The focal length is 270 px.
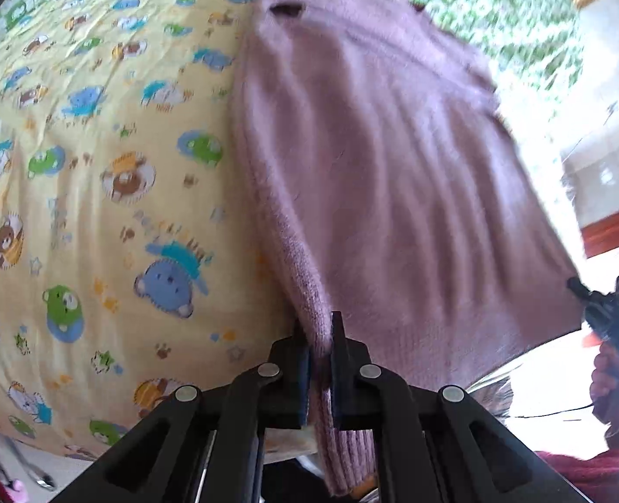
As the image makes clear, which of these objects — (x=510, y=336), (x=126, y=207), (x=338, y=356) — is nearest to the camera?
(x=338, y=356)

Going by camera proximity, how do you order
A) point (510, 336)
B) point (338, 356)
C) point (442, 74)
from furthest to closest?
point (442, 74) → point (510, 336) → point (338, 356)

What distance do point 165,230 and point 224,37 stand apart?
217 mm

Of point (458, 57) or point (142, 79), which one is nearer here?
point (142, 79)

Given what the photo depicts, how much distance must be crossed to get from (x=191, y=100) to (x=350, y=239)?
0.16m

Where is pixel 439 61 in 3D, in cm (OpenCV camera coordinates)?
(20.3, -30.3, 31.0)

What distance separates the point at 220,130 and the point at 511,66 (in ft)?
2.71

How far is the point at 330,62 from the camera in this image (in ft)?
0.70

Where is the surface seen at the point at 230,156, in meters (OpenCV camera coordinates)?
(-0.055, -0.065, 0.171)

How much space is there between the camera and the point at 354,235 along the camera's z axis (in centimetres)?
17.4

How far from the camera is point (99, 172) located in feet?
0.43

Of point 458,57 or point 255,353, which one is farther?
point 458,57

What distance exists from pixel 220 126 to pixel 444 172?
207 mm

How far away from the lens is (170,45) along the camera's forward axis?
0.585 feet

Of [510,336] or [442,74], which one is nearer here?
[510,336]

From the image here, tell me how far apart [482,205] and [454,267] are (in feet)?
0.32

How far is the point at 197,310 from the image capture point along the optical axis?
0.14 meters

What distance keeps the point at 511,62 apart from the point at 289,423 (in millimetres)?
898

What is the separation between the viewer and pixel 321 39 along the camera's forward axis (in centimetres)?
22.0

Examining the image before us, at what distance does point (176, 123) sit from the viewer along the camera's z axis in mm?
162

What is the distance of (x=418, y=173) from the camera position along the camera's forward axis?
0.22m

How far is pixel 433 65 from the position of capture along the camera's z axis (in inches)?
11.92

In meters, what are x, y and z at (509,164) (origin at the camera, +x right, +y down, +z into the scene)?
(0.287, -0.125, 0.293)
